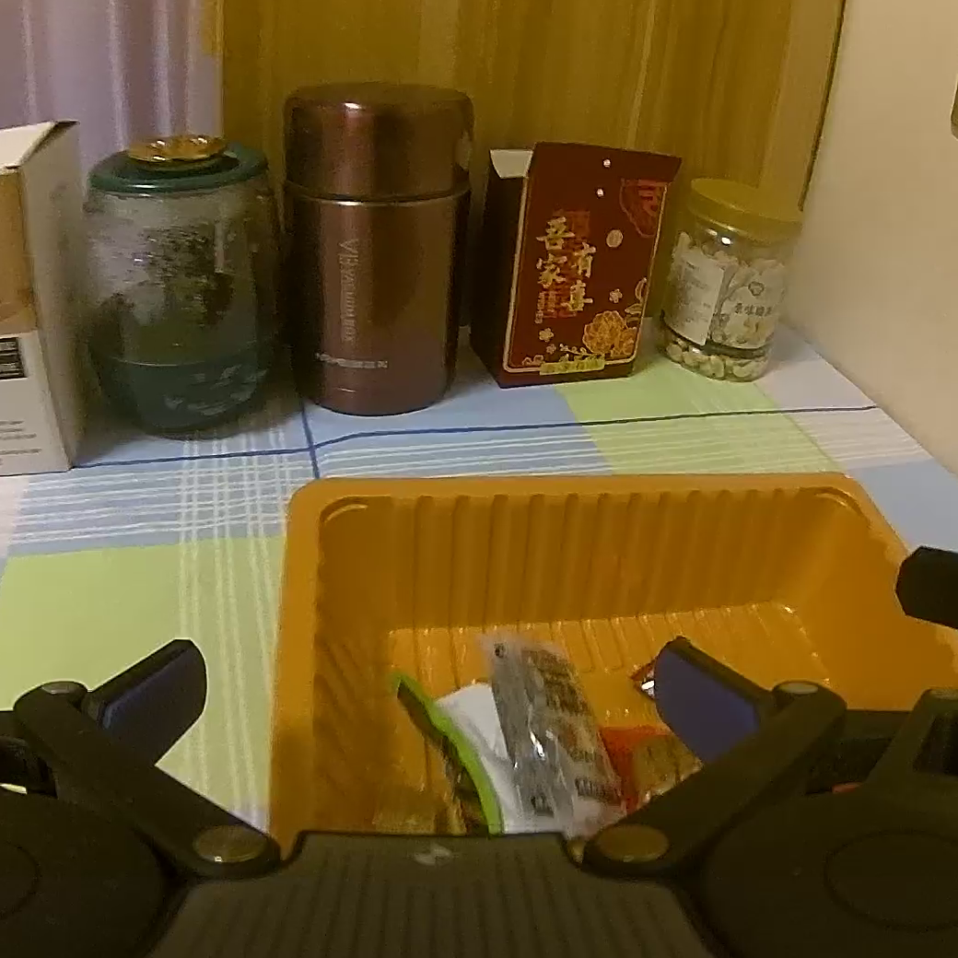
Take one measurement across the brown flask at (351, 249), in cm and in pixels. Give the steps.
True size ≈ 10.4 cm
Opposite edges: (286, 249), (462, 249)
Apparent size = 462 - 286 = 176 px
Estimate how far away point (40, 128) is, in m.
0.293
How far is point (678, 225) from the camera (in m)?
0.475
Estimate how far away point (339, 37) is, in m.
0.367
